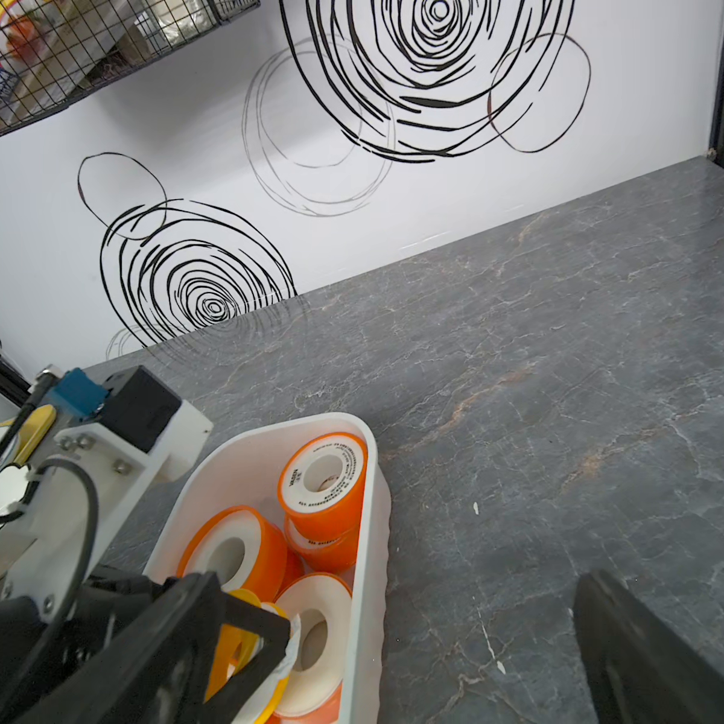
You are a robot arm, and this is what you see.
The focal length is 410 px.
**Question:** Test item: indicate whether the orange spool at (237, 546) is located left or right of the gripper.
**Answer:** Left, I think.

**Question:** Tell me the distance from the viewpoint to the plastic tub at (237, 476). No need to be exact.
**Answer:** About 0.34 metres from the camera.

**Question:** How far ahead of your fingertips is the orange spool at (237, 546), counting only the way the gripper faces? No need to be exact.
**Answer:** 0.14 metres or so.

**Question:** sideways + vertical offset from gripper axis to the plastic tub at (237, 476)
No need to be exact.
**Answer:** To center the plastic tub at (237, 476) on the tool axis, the gripper moves 0.14 metres to the left and 0.15 metres down.

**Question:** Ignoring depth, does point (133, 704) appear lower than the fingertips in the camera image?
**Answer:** Yes.

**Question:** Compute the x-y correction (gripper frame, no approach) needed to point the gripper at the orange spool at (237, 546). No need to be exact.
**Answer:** Move the gripper 0.11 metres to the left and 0.15 metres down.

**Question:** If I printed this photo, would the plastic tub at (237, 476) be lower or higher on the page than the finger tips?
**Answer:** In the photo, the plastic tub at (237, 476) appears higher than the finger tips.

